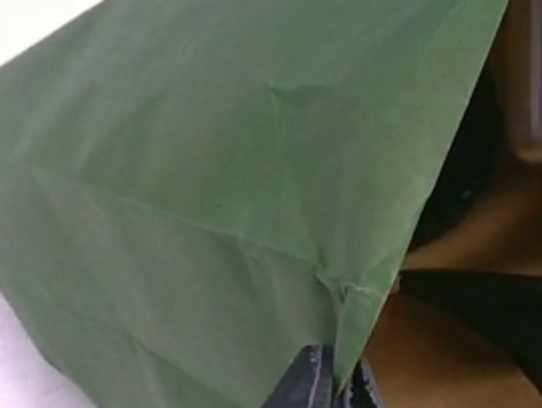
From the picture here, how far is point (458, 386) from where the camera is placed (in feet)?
0.809

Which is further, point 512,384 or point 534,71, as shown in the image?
point 512,384

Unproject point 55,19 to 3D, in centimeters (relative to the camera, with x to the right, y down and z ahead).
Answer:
(-11.6, -10.0, 45.7)

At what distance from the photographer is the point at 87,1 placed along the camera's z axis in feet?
1.544

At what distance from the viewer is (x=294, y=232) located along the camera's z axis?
139mm

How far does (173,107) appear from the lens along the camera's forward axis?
0.184 m

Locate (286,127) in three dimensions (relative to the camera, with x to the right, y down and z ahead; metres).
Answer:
(0.003, -0.014, 0.148)

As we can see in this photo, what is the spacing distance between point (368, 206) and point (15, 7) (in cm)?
37.4

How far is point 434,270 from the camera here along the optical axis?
27.6 cm

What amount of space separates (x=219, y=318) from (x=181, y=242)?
0.018 m

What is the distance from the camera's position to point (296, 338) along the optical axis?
0.141 m

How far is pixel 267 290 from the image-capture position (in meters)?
0.145

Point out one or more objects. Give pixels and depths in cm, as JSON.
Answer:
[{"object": "green bag", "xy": [227, 173], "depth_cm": 15.8}]

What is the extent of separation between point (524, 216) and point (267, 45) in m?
0.143

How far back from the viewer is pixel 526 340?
0.206m
